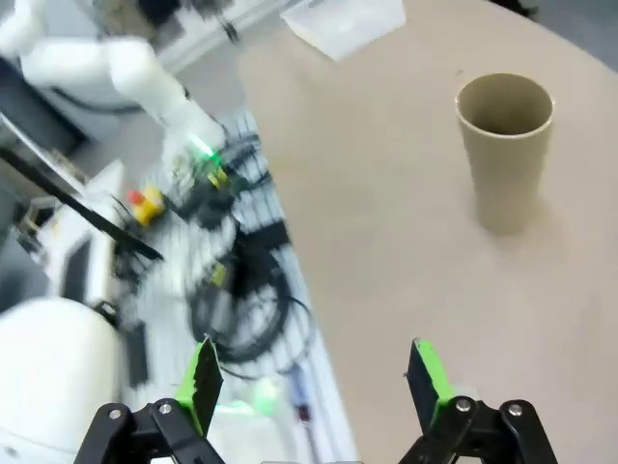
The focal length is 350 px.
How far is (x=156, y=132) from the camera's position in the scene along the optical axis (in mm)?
2906

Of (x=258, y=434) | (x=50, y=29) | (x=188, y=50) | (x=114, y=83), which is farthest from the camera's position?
(x=188, y=50)

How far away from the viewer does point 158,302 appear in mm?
735

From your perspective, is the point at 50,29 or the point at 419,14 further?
the point at 50,29

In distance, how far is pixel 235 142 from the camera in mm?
877

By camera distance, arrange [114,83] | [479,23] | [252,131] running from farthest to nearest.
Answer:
[252,131], [114,83], [479,23]

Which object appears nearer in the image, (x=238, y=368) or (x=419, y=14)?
(x=238, y=368)

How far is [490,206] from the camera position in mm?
314

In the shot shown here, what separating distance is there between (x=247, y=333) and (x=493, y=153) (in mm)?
496

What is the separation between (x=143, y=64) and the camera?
630 mm

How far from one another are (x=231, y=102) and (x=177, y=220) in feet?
6.64

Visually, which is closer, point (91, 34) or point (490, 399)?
point (490, 399)

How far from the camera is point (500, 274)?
1.064 feet

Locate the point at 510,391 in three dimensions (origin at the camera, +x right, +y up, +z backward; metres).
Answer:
(0.185, -0.136, -0.266)

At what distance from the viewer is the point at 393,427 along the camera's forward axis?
0.972ft

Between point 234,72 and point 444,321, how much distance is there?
10.236ft

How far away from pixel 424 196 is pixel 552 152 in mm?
185

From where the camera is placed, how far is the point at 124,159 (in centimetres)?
299.2

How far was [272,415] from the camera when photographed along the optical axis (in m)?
0.50

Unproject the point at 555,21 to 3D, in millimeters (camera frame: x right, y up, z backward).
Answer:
(1640, 1486, -1563)

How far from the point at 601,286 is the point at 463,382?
177 mm

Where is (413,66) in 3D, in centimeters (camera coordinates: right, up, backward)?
(18.3, 31.5, -54.7)

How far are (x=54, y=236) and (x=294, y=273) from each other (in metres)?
1.05
